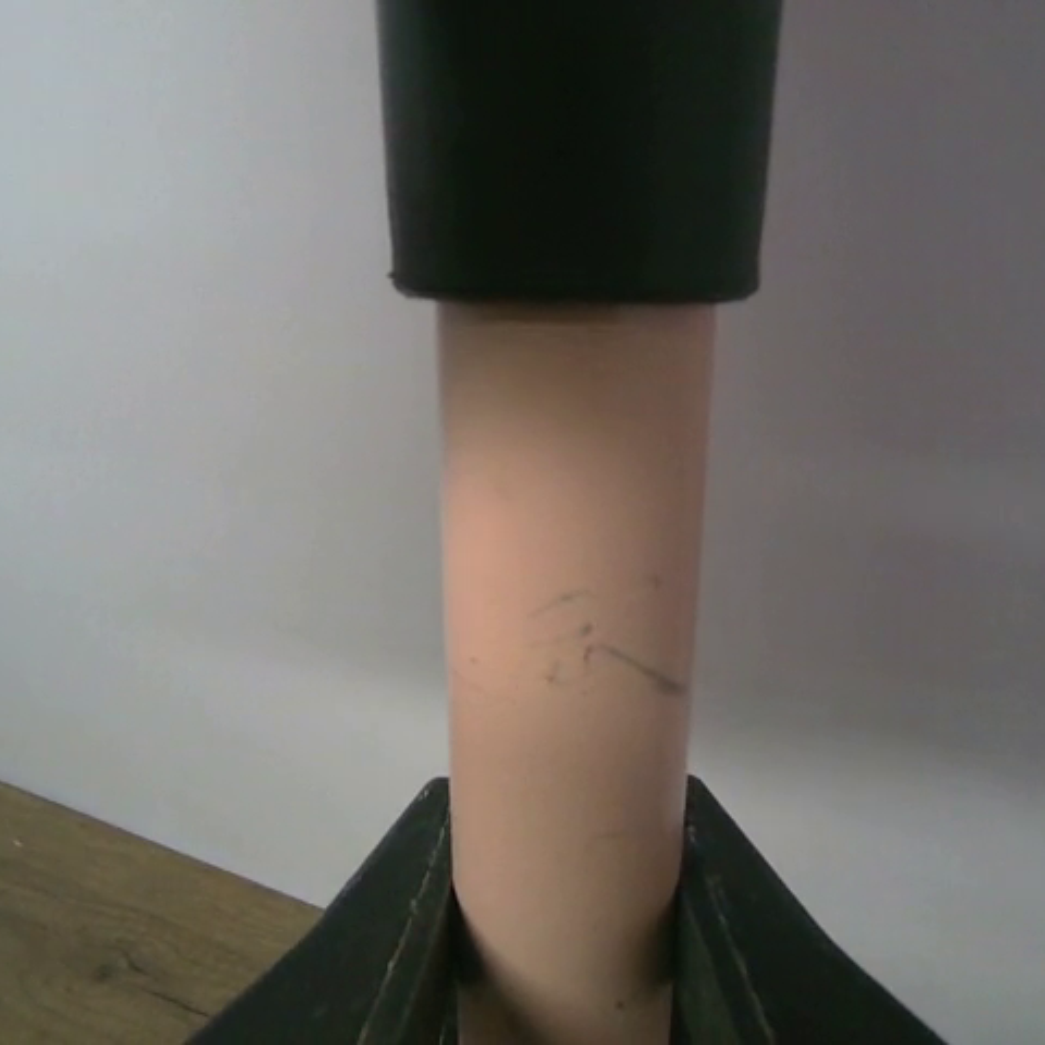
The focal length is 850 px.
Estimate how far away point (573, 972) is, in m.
0.073
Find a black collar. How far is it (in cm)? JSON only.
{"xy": [575, 142], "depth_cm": 5.6}
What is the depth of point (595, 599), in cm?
6.5
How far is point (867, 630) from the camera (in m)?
0.355
